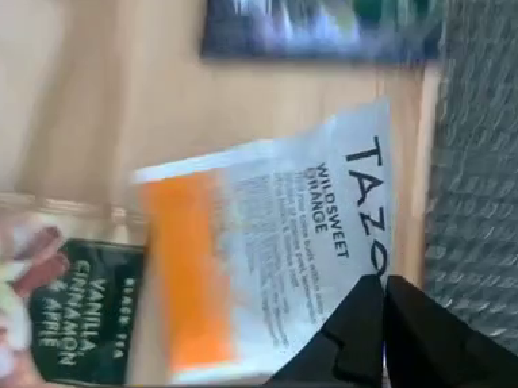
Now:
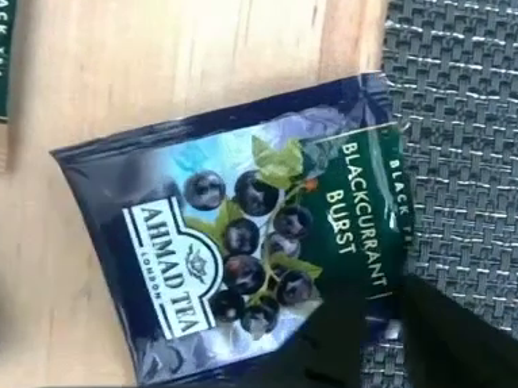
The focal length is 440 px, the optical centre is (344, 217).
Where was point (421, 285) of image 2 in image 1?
on the gripper
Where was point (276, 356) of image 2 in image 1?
on the gripper
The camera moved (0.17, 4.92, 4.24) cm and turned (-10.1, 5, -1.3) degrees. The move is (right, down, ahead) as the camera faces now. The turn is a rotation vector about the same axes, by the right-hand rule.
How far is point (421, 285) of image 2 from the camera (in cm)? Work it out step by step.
Same point in image 1: it moves with the camera, so can't triangulate
Estimated depth: about 9.7 cm
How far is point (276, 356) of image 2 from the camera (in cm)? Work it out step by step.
Same point in image 1: it moves with the camera, so can't triangulate
Estimated depth: about 6.6 cm
